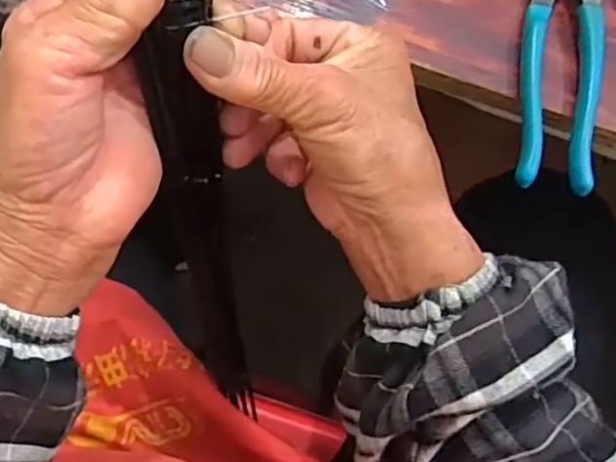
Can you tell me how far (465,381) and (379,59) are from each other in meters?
0.13

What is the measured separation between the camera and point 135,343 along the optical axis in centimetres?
42.5

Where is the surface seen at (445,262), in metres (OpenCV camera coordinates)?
(0.055, 0.013, 0.250)

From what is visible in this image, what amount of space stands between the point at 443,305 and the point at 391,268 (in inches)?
1.03

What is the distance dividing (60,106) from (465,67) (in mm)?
216

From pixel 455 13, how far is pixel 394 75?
11.0cm

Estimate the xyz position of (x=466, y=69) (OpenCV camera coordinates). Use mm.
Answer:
(85, -86, 332)

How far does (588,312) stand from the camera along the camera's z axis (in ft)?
4.25

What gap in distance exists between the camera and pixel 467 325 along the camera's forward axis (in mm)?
233

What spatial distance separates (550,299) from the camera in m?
0.25

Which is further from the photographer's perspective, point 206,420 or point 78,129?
point 206,420

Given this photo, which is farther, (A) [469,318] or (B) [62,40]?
(A) [469,318]

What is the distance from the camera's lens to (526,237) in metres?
0.49

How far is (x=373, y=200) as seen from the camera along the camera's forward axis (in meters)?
0.24

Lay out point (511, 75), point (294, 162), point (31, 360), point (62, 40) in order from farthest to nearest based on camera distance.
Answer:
point (511, 75) > point (294, 162) > point (31, 360) > point (62, 40)

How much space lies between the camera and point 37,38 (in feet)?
0.64

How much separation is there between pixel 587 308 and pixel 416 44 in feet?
3.73

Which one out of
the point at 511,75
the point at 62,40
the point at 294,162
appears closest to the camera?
the point at 62,40

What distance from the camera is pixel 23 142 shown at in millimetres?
201

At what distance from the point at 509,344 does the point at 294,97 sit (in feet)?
0.41

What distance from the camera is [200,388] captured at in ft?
1.29

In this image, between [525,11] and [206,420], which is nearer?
[525,11]

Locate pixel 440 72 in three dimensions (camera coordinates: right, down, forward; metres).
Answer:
(0.071, -0.085, 0.334)
